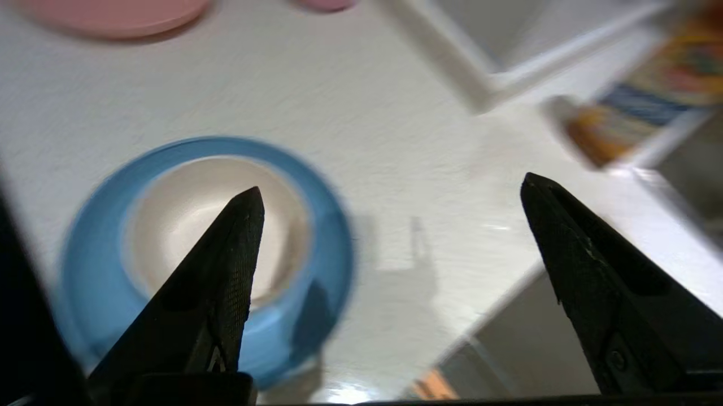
camera-to-spot at column 692, row 279 distance: 14 in
depth reading for the spot at column 255, row 332: 10 in
distance the spot at column 692, row 279 to the spot at column 255, row 332: 16 in
